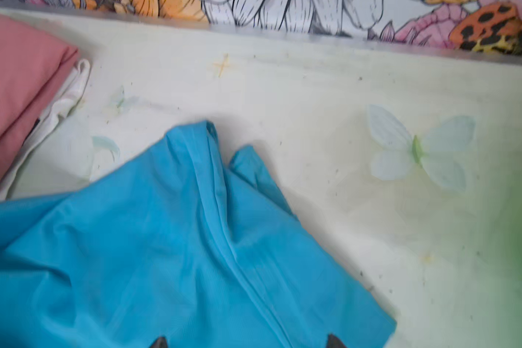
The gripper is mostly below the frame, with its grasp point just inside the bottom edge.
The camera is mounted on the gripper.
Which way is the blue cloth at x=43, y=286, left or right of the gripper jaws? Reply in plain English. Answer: From the hand's current position, the blue cloth at x=43, y=286 is to the left.
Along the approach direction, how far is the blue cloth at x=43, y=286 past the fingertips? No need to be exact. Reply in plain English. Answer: The axial distance from the jaws to the blue cloth at x=43, y=286 is 14 centimetres.
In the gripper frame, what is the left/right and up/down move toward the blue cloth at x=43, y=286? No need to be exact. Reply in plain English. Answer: The sideways and vertical offset from the gripper's axis to the blue cloth at x=43, y=286 is 22 centimetres left and 10 centimetres down.
